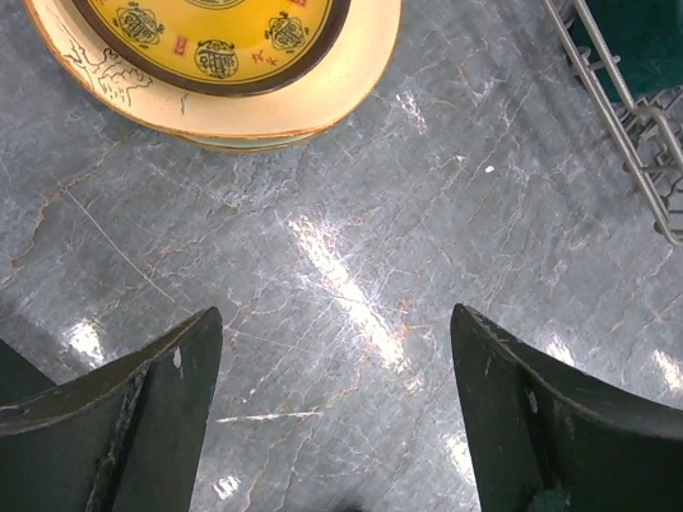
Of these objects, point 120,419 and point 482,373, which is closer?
point 120,419

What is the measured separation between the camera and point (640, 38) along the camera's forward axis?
328mm

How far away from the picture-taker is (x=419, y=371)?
1.166ft

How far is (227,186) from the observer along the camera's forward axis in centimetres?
29.6

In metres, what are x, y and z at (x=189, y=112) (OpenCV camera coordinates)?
(-0.078, -0.074, 0.256)

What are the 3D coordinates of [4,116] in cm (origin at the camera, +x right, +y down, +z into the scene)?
(-17.1, -7.1, 25.0)

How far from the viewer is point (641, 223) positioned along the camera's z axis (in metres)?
0.435

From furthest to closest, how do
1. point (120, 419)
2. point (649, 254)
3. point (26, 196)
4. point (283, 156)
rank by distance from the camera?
point (649, 254) → point (283, 156) → point (26, 196) → point (120, 419)

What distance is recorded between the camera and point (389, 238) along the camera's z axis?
0.339m

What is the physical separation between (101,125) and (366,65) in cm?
15.1

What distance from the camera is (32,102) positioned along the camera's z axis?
10.02 inches

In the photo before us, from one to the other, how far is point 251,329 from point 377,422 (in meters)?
0.113

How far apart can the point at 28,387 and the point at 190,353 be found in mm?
165

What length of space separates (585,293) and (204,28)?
1.146 feet

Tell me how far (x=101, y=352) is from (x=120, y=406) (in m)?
0.216

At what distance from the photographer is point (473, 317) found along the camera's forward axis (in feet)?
0.431

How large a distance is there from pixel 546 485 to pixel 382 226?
26.3 centimetres

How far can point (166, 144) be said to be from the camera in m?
0.281

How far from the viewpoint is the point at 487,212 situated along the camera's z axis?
0.370 metres

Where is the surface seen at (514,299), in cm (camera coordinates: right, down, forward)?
(13.3, 3.4, 38.5)

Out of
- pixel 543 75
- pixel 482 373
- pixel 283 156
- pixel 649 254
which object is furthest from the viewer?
pixel 649 254

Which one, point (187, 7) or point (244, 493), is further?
point (244, 493)

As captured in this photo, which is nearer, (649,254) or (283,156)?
(283,156)
